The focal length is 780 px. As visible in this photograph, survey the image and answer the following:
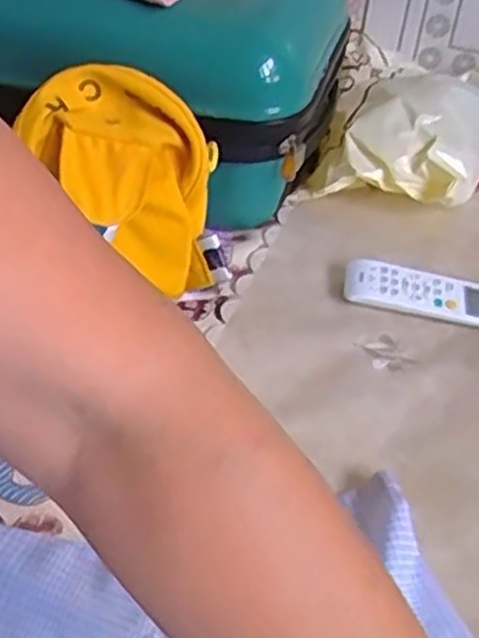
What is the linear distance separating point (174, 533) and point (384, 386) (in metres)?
0.395

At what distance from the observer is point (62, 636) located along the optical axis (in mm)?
434

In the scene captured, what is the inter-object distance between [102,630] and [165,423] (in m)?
0.265

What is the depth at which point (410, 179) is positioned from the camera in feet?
2.373

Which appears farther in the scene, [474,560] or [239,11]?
[239,11]

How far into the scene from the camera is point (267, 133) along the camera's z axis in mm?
659

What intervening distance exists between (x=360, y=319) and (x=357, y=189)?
0.191 meters

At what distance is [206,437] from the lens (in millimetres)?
225

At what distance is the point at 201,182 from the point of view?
0.603m

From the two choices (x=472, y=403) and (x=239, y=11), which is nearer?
(x=472, y=403)

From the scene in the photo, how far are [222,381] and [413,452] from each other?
1.194 ft

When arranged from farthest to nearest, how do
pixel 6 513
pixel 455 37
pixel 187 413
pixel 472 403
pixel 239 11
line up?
pixel 455 37 → pixel 239 11 → pixel 472 403 → pixel 6 513 → pixel 187 413

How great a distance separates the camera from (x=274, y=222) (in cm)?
73.5

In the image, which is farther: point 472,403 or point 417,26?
point 417,26

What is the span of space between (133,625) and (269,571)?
249 millimetres

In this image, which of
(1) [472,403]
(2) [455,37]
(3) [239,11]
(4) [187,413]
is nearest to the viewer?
(4) [187,413]

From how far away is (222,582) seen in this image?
0.231 m

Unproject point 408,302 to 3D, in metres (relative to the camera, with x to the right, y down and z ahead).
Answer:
(0.142, -0.014, 0.664)

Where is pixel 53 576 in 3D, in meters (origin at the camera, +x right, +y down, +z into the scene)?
(-0.109, 0.150, 0.456)

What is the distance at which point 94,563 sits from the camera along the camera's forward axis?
46.5 cm

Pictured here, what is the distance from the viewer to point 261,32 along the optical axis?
64.1 centimetres

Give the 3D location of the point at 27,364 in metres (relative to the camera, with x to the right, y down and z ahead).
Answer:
(-0.059, 0.013, 0.214)

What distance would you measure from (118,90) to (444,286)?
1.034 feet
